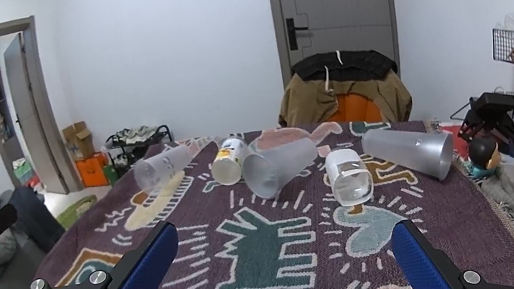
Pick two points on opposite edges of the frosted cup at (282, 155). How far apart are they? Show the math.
True span ≈ 14.9 cm
Edge pixels: (248, 187), (302, 138)
Span in pixels = √((302 - 248)² + (187 - 138)²) = 73 px
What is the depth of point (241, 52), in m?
1.73
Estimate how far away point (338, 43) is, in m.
1.67
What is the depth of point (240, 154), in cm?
52.6
